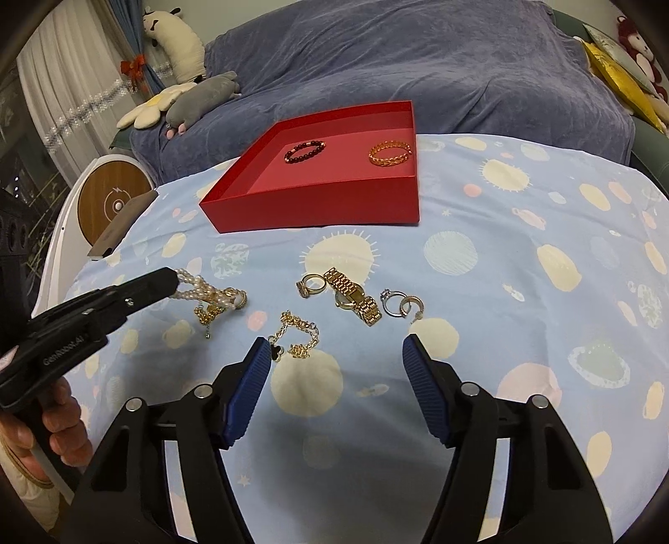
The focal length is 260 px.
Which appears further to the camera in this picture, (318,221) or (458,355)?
(318,221)

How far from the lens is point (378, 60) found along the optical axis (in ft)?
2.570

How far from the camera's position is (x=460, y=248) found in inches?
7.77

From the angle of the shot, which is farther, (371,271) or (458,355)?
(371,271)

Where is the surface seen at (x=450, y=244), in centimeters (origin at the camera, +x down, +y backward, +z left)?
(-2.3, -20.3, -9.9)

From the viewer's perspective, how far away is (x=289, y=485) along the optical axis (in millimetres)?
117

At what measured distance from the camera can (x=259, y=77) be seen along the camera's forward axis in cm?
103.1

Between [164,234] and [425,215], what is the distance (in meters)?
0.373

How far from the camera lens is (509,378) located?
125 millimetres

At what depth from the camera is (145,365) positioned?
0.198 metres

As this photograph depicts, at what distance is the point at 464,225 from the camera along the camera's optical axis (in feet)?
0.691

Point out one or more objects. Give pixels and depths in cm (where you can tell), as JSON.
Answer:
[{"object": "gold clover bracelet", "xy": [295, 331]}, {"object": "pearl bracelet", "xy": [200, 291]}, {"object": "blue planet-print cloth", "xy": [523, 234], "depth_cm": 18.4}, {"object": "red tray", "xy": [314, 205], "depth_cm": 23.2}, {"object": "dark bead bracelet", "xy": [305, 152]}, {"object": "gold watch", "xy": [356, 295], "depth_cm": 19.4}]

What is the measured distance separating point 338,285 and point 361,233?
5.8cm

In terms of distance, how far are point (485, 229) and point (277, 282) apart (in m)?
0.193

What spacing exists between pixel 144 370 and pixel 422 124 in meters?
0.837

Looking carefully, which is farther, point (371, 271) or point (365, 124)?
point (365, 124)

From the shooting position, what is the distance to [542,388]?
0.111m

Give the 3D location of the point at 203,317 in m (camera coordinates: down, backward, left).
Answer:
(0.043, -0.218, 0.124)
